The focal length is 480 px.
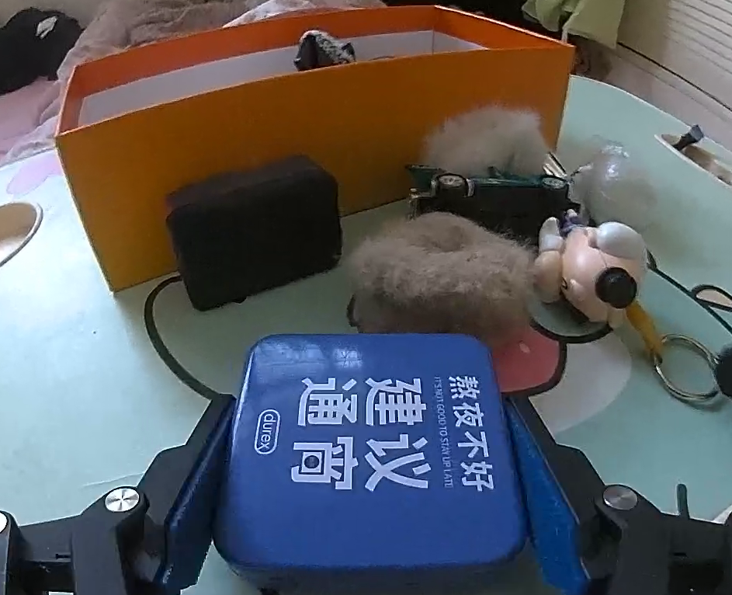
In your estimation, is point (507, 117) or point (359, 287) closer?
point (359, 287)

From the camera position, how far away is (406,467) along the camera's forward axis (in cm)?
9.4

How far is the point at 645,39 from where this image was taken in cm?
84.4

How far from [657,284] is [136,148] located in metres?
0.207

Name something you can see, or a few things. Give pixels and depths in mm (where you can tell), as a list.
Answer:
- furry ring [438,277]
- orange box [322,127]: 165 mm

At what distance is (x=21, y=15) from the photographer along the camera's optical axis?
0.854 meters

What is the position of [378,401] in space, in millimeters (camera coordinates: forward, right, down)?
(106, 3, 23)

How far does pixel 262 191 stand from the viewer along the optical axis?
0.487 ft

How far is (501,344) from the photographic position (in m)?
0.143

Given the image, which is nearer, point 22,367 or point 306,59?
point 22,367

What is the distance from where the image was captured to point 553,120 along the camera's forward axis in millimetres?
224

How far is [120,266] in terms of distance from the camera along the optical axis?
6.36 inches

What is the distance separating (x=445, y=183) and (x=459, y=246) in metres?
0.034

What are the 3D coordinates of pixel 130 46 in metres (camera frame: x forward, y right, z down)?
(0.866, -0.528, -0.555)

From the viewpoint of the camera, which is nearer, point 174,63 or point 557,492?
point 557,492

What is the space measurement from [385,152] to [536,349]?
9.8cm

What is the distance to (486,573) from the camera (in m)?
0.084

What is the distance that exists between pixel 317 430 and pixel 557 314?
0.104 m
